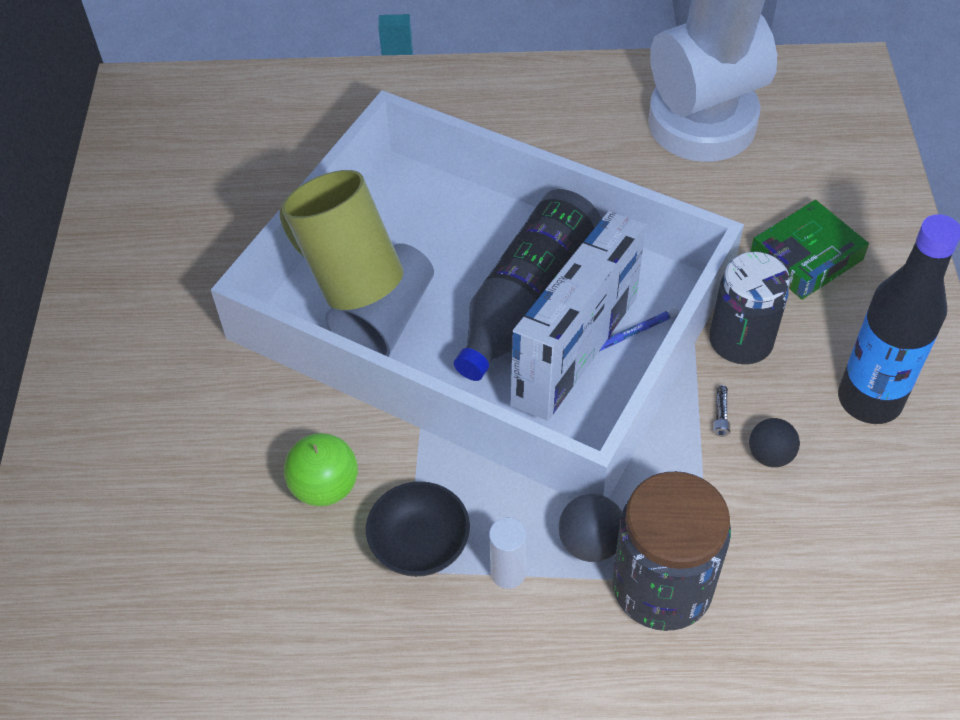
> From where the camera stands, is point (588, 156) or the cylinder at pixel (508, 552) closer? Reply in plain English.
The cylinder at pixel (508, 552) is in front.
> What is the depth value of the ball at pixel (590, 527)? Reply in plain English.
Roughly 100.1 centimetres from the viewpoint.
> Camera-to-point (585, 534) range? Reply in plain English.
That's 100.2 centimetres.
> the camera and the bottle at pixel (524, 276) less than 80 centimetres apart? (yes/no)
no
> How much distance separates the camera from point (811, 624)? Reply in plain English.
It's about 100.6 centimetres away.
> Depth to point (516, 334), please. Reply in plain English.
I'd estimate 103.2 centimetres.
